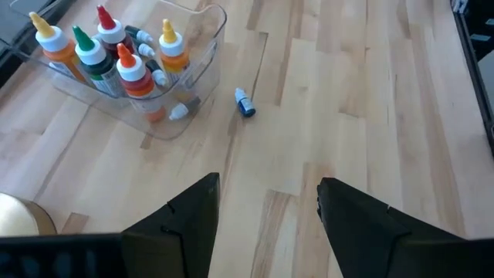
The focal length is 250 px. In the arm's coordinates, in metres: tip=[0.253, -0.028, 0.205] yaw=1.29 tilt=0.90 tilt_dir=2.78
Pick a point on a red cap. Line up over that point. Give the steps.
Red cap: pixel (106, 22)
Spot straight below the gripper: (240, 251)
Offset right in the image ≈ -0.174 m
Offset up in the image ≈ 0.235 m
Image right, in the arm's axes = (cos(yaw), sin(yaw)) = (cos(1.29), sin(1.29)) = (0.277, 0.961)
Image up, in the arm's axes = (-sin(yaw), cos(yaw)) = (-0.961, 0.277)
Move = offset right × image right + offset up × image up = -0.174 × (0.277, 0.961) + 0.235 × (-0.961, 0.277) = (-0.274, -0.102) m
Goal = tip + move = (0.253, -0.028) + (-0.274, -0.102) = (-0.021, -0.130) m
Distance to move = √((-0.274)² + (-0.102)²) = 0.292 m
Lined up before the move (within 0.02 m)? 0.292 ≥ 0.02, so no
